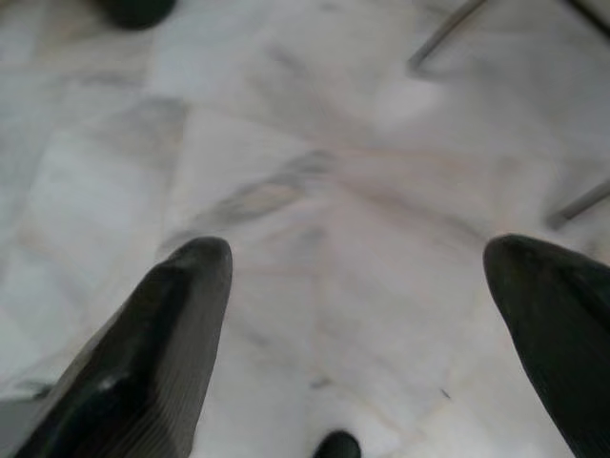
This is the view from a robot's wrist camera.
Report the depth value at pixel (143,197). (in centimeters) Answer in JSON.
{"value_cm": 82.1}

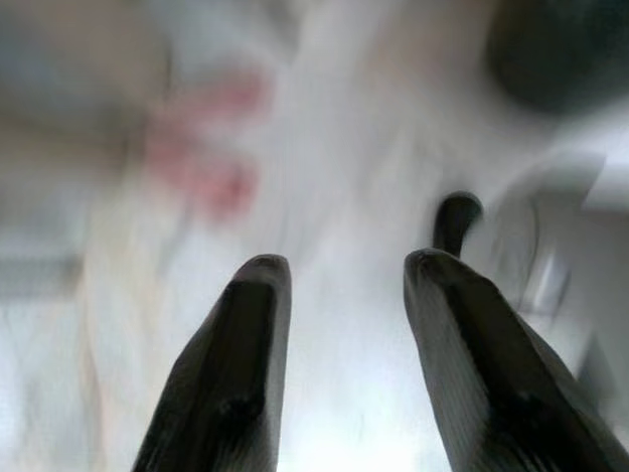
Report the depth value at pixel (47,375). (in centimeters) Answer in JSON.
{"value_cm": 73.1}

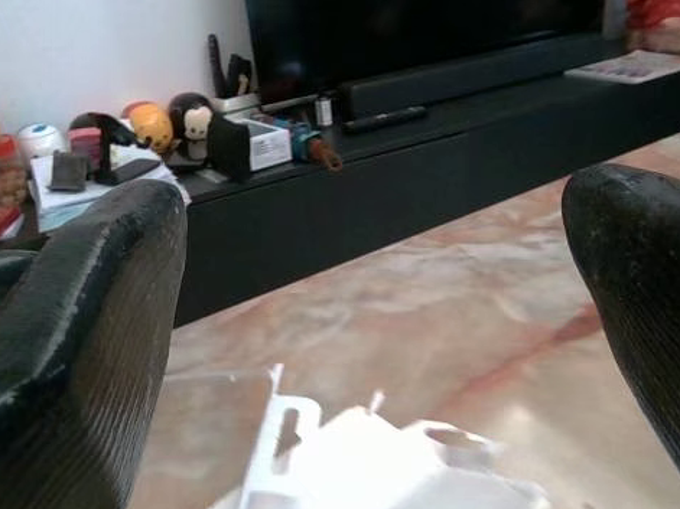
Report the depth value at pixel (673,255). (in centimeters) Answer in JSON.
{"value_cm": 7.3}

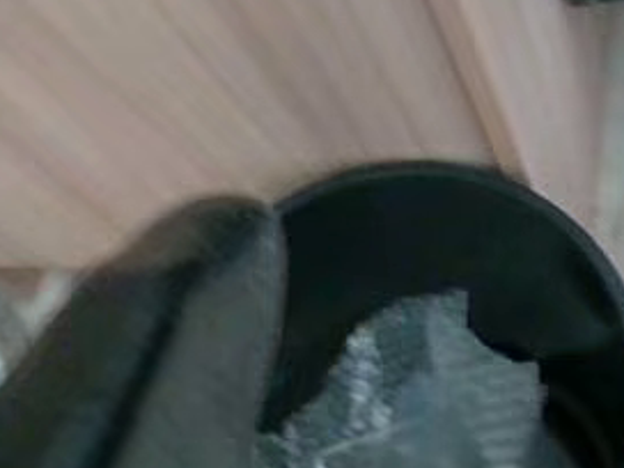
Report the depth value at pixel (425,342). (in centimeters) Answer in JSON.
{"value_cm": 53.1}

